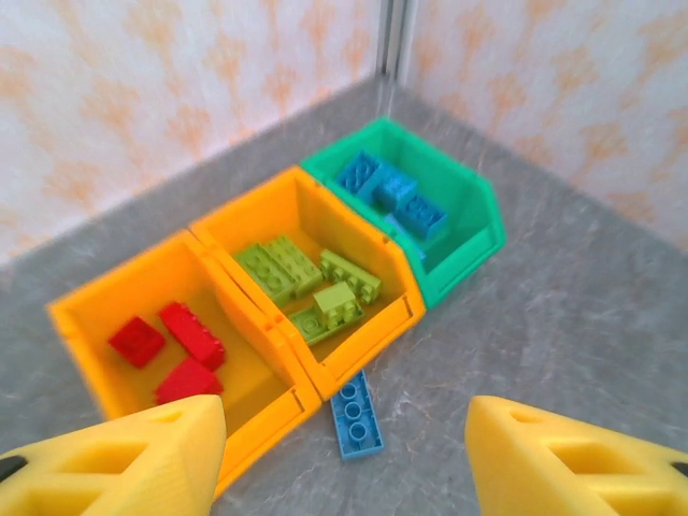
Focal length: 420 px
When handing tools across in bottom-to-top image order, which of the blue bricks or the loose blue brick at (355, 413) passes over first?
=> The loose blue brick.
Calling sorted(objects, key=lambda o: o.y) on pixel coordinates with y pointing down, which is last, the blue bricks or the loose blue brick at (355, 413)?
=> The loose blue brick.
